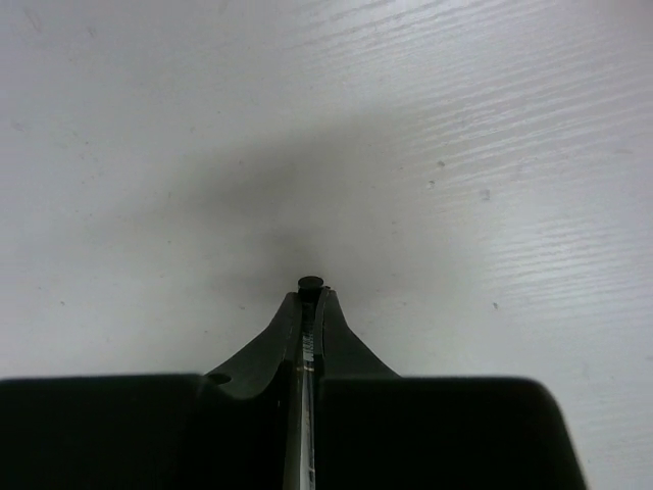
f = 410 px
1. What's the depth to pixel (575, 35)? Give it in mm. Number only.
119
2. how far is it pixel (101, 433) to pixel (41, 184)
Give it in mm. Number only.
160
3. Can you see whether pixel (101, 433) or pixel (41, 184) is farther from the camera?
pixel (41, 184)
